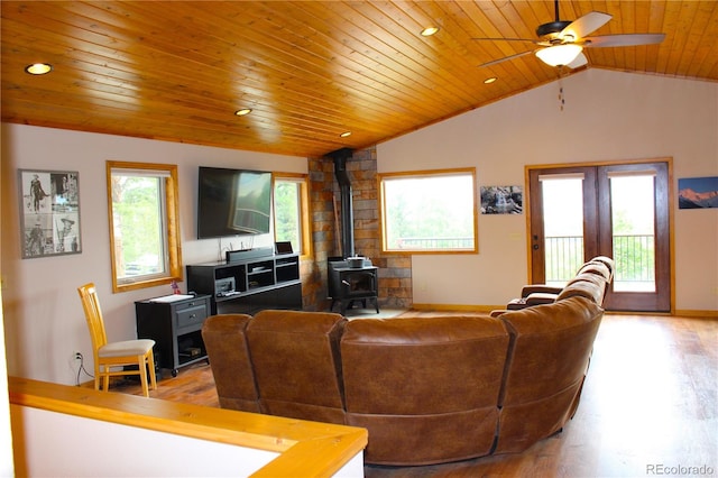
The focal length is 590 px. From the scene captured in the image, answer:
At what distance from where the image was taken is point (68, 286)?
5.02 metres

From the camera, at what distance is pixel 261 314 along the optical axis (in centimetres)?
326

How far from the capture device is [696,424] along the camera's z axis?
384cm

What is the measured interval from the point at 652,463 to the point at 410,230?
19.3ft

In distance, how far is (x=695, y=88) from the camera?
7.27 meters

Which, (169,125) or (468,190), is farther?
(468,190)

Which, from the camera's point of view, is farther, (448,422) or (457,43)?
(457,43)

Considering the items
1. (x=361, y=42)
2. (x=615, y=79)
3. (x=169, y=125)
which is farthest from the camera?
(x=615, y=79)

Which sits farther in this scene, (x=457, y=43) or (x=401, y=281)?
(x=401, y=281)

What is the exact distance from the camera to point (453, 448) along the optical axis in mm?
3189

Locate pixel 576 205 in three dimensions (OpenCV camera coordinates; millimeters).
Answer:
(2927, -446, 7949)

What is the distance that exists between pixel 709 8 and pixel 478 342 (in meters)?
3.53

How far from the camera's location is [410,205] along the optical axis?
29.3 feet

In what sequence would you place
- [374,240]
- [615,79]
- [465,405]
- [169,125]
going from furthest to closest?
[374,240] → [615,79] → [169,125] → [465,405]

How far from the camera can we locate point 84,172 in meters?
5.18

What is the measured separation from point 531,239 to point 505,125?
1627 mm

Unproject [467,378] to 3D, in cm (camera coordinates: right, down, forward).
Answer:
(56, 72, 303)

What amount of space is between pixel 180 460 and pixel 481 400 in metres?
1.77

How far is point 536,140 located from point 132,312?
5.57 m

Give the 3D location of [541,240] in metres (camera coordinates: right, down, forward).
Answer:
(2.52, 0.02, 8.14)

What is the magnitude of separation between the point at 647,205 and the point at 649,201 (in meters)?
0.06

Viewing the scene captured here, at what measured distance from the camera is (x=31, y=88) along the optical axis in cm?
413

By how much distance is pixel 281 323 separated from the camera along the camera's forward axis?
316cm
